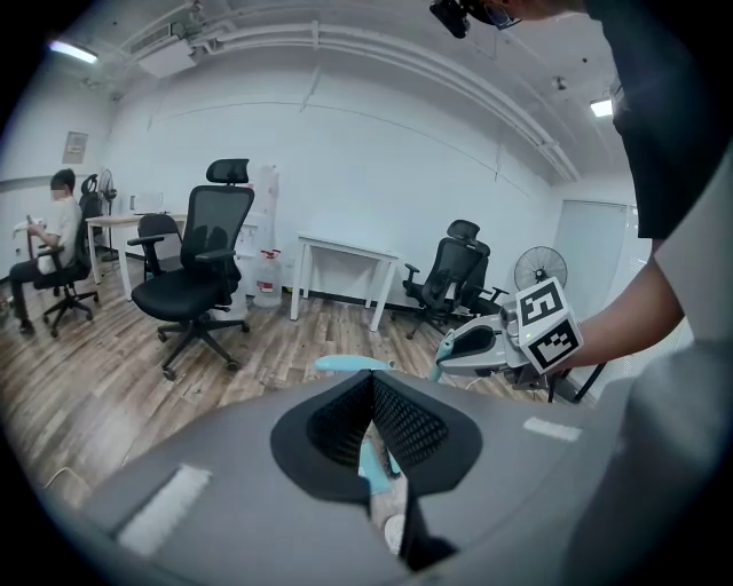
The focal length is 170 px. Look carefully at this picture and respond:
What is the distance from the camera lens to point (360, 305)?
80.40 inches

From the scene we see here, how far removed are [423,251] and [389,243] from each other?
15.70 inches

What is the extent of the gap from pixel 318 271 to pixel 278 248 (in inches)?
19.52

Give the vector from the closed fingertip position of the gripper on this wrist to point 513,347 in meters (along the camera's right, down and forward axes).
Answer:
(0.174, 0.018, 0.062)

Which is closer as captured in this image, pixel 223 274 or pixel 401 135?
pixel 223 274

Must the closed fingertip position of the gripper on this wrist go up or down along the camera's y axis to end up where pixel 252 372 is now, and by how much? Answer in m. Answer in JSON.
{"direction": "down", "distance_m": 0.427}

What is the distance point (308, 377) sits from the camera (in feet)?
3.136

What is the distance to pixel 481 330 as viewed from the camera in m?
0.239

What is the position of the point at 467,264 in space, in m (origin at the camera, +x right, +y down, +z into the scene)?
(0.893, -0.228, 1.411)

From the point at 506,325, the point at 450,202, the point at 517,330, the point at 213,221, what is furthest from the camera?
the point at 450,202

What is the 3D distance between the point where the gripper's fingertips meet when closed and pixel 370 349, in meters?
1.303

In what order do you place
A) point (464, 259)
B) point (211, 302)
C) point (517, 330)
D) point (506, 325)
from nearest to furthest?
point (517, 330) < point (506, 325) < point (211, 302) < point (464, 259)

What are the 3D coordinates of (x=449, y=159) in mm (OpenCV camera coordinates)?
(908, -1454, 1544)

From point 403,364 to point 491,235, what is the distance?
77.03 inches

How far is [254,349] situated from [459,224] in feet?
5.981

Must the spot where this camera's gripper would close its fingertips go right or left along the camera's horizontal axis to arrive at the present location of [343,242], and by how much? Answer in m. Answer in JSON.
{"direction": "left", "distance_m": 0.189}

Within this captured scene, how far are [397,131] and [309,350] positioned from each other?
221.4cm

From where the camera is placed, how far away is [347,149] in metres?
1.423

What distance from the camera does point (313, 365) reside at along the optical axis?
1047mm

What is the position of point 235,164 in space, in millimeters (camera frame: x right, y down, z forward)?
(-831, -796, 783)

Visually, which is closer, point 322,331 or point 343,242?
point 343,242

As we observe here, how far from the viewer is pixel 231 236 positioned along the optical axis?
33.24 inches

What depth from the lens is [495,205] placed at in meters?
1.771

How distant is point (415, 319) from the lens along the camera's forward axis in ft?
6.584

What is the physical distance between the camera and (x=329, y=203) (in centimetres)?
159.6

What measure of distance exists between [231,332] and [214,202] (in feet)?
2.965
